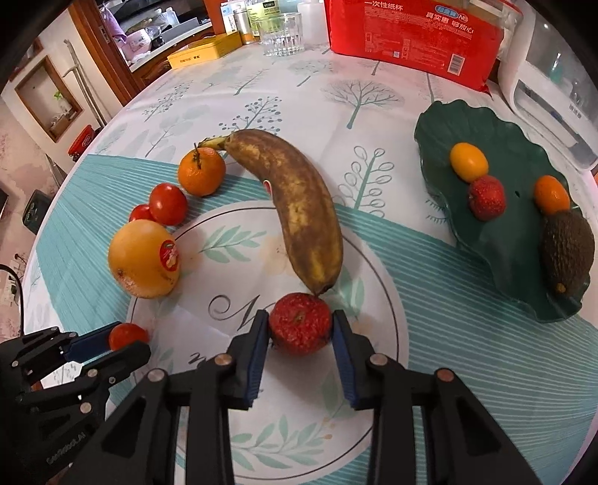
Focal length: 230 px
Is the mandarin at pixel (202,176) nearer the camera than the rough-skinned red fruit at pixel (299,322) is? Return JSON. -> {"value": false}
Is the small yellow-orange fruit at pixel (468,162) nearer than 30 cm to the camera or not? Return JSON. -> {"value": true}
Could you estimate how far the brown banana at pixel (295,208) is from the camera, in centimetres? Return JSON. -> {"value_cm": 11.7}
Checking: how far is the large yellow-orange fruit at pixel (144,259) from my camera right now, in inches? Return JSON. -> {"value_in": 4.5}
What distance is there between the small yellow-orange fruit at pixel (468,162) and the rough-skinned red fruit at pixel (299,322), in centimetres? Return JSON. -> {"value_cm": 17.0}
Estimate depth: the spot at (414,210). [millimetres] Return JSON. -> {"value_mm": 149}
